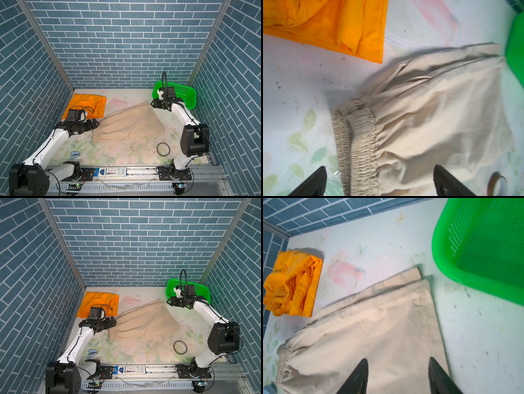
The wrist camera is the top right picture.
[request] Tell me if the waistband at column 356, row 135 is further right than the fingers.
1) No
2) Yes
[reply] 1) No
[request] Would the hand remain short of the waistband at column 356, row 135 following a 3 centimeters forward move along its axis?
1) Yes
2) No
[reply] 1) Yes
